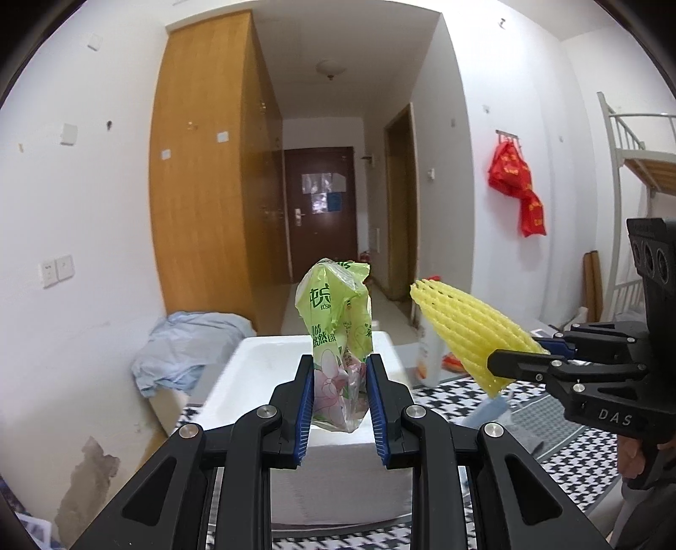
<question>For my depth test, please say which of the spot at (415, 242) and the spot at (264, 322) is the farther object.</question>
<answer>The spot at (415, 242)</answer>
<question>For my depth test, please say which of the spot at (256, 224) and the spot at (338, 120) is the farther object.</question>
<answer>The spot at (338, 120)</answer>
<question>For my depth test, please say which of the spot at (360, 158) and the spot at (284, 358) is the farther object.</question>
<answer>The spot at (360, 158)</answer>
